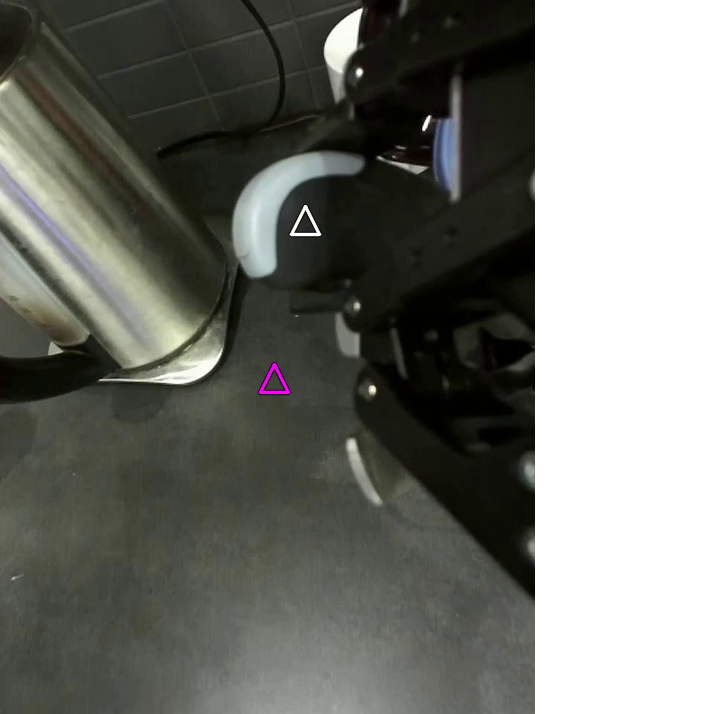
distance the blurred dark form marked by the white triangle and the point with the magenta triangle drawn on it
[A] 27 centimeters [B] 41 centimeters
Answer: A
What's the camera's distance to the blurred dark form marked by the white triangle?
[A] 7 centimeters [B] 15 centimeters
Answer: B
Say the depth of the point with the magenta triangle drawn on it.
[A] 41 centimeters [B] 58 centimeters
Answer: A
